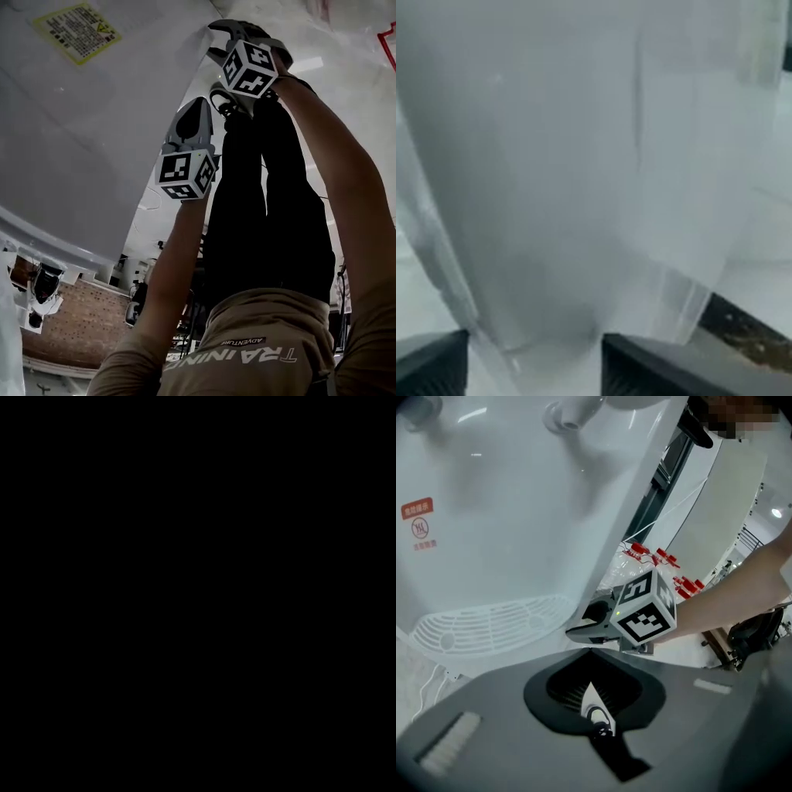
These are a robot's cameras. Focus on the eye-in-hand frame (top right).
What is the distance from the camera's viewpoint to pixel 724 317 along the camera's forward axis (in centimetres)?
46.6

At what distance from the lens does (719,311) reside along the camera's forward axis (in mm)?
469

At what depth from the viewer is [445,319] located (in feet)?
1.599

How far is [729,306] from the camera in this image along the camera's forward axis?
44.9cm

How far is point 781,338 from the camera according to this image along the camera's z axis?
15.77 inches

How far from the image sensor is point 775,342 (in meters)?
0.410

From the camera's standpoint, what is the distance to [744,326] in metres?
0.444

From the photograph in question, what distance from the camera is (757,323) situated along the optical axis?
1.379 feet
